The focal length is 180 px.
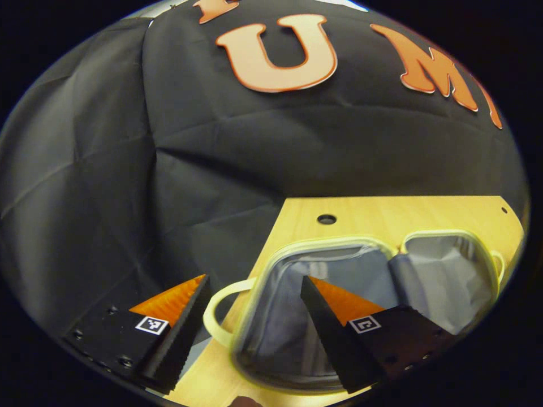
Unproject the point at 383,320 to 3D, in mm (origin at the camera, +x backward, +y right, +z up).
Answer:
(-65, 65, -72)

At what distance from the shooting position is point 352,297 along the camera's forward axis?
0.11m

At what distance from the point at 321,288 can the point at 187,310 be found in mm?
102

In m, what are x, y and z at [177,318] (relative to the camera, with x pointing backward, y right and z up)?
(-0.074, -0.053, -0.076)

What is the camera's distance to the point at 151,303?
8.2cm

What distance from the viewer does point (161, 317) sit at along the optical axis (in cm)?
7.1

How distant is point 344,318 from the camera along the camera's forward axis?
0.273 ft

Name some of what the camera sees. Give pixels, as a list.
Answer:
- pale carry handle (222, 311)
- suitcase (346, 294)
- wooden table (374, 212)

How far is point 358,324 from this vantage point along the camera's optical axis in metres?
0.07

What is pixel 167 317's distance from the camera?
2.84 inches

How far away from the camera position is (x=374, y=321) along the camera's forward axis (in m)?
0.07

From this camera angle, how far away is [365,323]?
67mm
